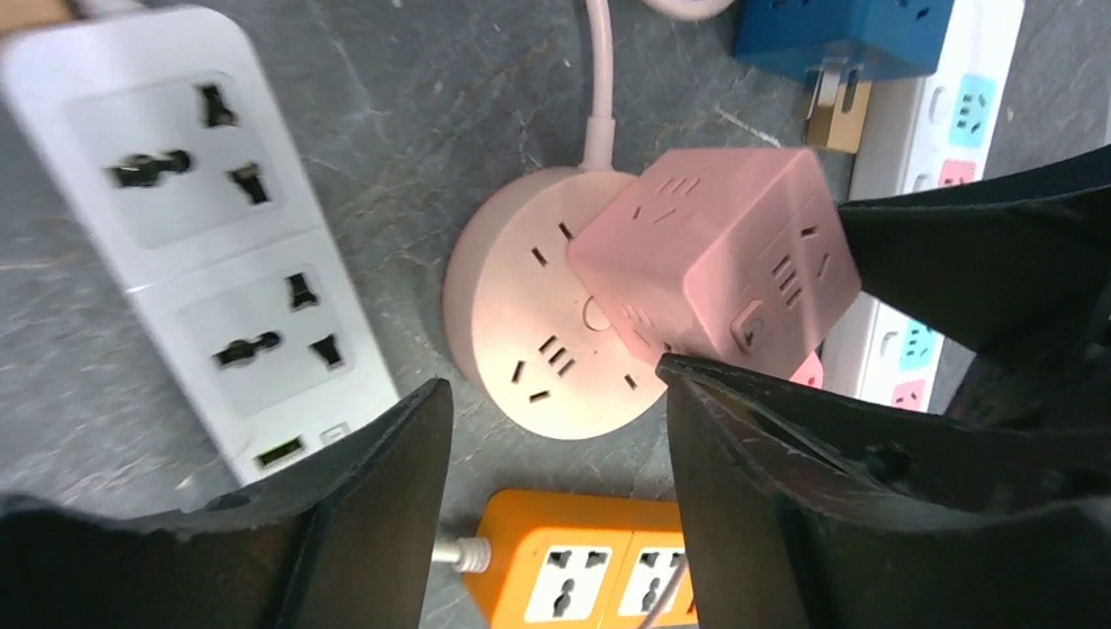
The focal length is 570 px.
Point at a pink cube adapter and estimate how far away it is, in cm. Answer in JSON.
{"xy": [712, 258], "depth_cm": 14.8}
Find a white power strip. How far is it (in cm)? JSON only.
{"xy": [136, 91], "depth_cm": 12.6}
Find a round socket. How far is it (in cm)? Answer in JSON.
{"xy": [537, 347], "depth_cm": 19.9}
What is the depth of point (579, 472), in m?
0.260
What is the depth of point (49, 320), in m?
0.152
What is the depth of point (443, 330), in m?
0.210
